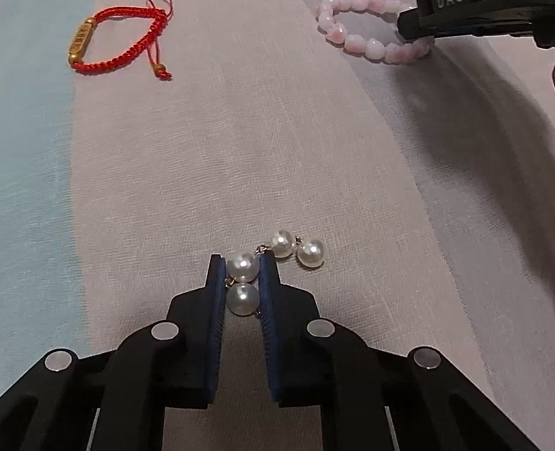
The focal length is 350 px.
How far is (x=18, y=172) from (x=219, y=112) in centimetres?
10.3

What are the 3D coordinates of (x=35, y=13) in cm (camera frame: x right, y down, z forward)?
(-19.5, -16.9, 18.8)

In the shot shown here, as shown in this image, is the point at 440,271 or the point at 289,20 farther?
the point at 289,20

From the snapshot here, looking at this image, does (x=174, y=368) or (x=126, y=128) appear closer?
(x=174, y=368)

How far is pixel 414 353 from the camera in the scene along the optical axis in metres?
0.070

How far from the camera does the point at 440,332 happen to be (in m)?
0.126

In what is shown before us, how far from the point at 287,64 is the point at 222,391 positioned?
0.157 metres

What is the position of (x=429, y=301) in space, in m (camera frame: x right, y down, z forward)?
(0.063, 0.032, 0.131)

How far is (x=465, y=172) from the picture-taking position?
0.511ft

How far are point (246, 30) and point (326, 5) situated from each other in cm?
6.0

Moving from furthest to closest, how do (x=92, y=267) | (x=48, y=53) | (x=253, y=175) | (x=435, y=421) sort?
(x=48, y=53) > (x=253, y=175) > (x=92, y=267) > (x=435, y=421)

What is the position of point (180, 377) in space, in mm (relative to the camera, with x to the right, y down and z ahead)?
(-20, 33, 67)

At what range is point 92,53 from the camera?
16.1cm

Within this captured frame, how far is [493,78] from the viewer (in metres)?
0.191

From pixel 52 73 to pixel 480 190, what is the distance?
24.6 centimetres

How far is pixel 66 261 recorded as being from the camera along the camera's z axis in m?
0.119

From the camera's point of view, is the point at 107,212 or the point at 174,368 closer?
the point at 174,368

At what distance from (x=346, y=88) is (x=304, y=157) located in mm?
51

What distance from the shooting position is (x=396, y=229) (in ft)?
0.461

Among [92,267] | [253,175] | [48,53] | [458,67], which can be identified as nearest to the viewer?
[92,267]

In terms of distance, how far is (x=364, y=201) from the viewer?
0.143 meters

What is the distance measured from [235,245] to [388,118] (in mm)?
100

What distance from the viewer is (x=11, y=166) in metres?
0.130
